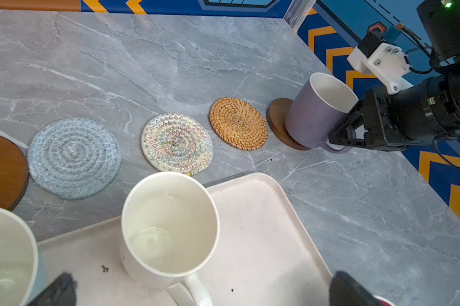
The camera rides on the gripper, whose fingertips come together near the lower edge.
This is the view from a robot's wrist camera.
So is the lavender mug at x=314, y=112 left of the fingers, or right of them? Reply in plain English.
Right for the lavender mug at x=314, y=112.
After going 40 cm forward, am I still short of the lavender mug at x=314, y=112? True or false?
False
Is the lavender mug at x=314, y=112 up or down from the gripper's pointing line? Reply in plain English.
Shift down.
